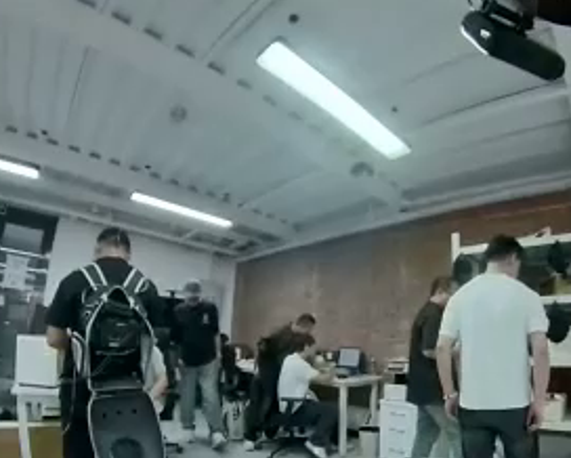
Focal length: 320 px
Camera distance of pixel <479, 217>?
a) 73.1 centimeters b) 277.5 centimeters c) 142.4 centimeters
b) 277.5 centimeters
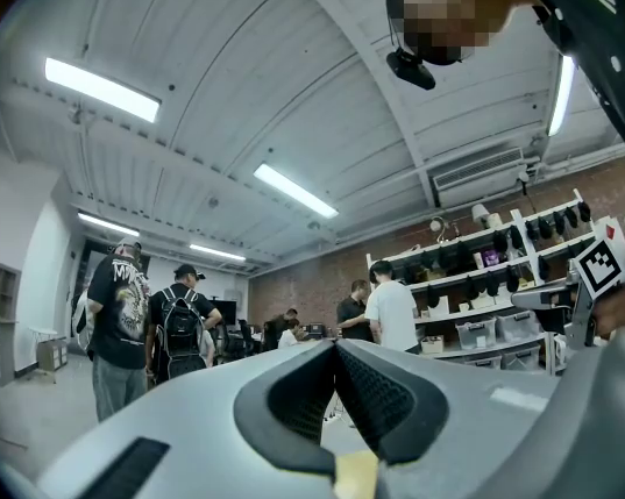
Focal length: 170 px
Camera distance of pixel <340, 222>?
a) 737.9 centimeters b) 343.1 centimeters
b) 343.1 centimeters
